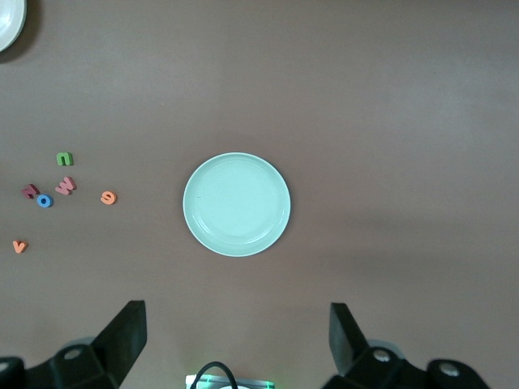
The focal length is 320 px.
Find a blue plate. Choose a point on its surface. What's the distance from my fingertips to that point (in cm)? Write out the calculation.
Where the fingertips would meet: at (240, 310), depth ≈ 16.4 cm
Blue plate: at (237, 198), depth ≈ 59.9 cm
Forward = object depth - fingertip depth = 59.9 - 16.4 = 43.5 cm
Right of the fingertips ≈ -3.6 cm
Down from the fingertips ≈ -5.5 cm
Total distance = sqrt(forward^2 + right^2 + down^2) = sqrt(43.5^2 + (-3.6)^2 + (-5.5)^2) = 44.0 cm
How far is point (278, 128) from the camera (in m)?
0.576
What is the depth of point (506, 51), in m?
0.544
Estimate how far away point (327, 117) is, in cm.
57.1
